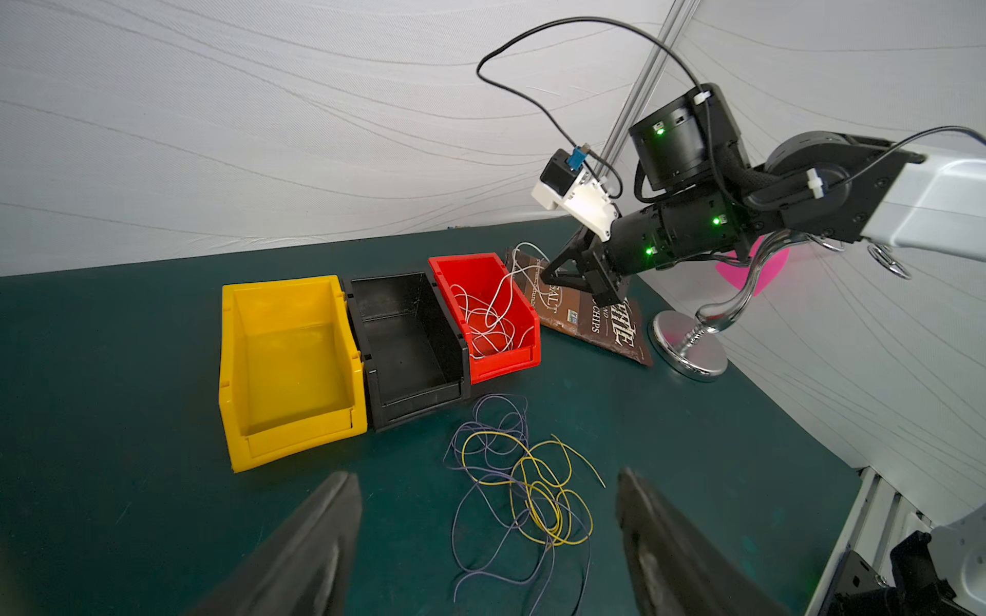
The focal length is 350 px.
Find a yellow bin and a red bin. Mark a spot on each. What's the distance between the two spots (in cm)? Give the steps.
Yellow bin: pixel (292, 401), depth ≈ 39.2 cm
Red bin: pixel (474, 274), depth ≈ 56.7 cm
Offset in the image plane ≈ 24.6 cm
Depth offset = 56.7 − 39.2 = 17.5 cm
Straight-line distance = √(offset in the image plane² + depth offset²) = √(24.6² + 17.5²) = 30.2 cm
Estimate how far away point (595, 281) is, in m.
0.347
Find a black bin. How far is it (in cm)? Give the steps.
Position in the image: (412, 345)
Edges: (396, 275), (425, 413)
Span in the image = √((425 − 396)² + (413 − 275)²) = 141 px
True span ≈ 18.0 cm
Depth = focal length × true span ÷ span in the image = 350 × 18.0 ÷ 141 = 44.7 cm
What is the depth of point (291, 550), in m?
0.068
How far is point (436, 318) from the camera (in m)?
0.469
